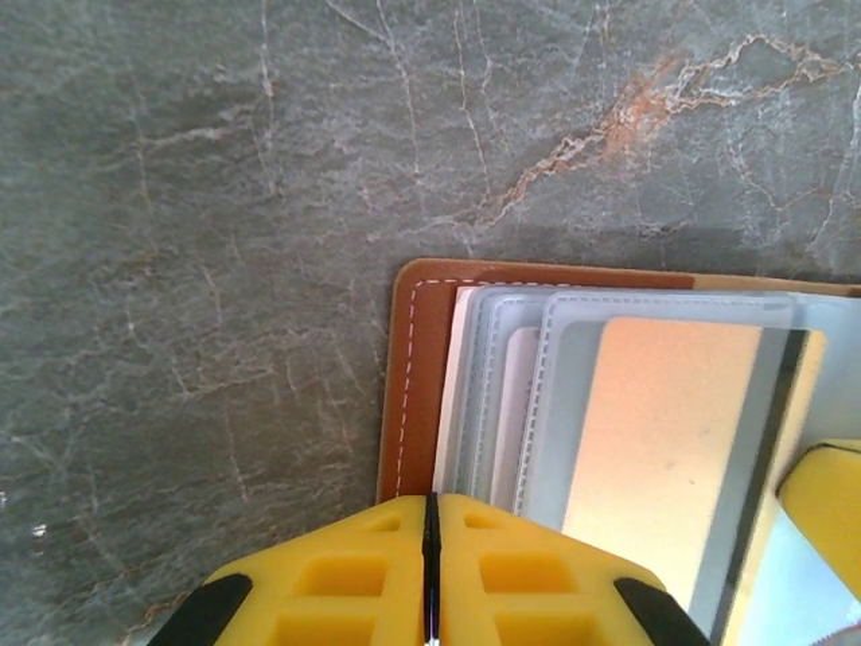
| left-right and up-down from the gripper's centerline to the card at (673, 431) | 45 mm right, 11 mm up |
| jaw tips to the card at (673, 431) forward along the tool axis | 12 mm |
